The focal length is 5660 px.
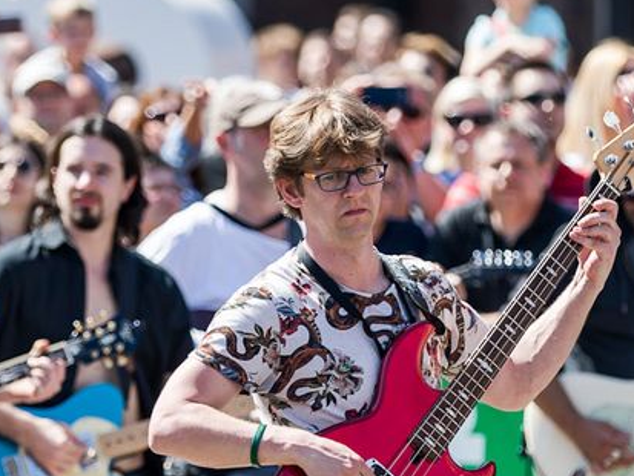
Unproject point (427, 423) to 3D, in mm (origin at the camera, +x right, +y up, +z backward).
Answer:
(207, -346, -10585)

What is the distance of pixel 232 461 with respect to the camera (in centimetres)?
1011

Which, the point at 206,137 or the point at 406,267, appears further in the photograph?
the point at 206,137

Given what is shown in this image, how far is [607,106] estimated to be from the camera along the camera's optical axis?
18553 mm

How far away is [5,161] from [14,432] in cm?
257

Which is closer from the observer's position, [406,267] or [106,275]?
[406,267]

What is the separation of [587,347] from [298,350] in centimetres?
398

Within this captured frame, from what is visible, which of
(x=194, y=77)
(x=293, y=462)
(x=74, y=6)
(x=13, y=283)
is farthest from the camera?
(x=194, y=77)

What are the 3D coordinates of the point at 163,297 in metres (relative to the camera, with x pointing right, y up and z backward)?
(-0.38, -0.15, -14.06)

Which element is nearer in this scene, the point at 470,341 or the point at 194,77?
the point at 470,341

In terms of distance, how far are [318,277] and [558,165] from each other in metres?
5.85

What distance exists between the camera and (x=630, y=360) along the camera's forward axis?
46.9 ft

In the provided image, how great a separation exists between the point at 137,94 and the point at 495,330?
470 inches

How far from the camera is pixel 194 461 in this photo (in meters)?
10.2

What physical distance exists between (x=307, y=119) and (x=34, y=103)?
8.54 m

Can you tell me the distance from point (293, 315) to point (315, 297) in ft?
0.31

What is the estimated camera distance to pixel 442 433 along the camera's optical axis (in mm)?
10585

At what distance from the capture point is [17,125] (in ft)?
58.2

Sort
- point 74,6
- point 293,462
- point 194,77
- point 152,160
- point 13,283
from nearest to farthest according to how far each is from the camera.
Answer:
point 293,462, point 13,283, point 152,160, point 74,6, point 194,77

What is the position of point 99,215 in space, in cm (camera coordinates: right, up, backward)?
(-54, 6, -1404)

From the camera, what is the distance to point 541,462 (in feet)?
47.2

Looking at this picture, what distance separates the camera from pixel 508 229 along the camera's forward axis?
15.3 m

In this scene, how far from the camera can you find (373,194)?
10.6m
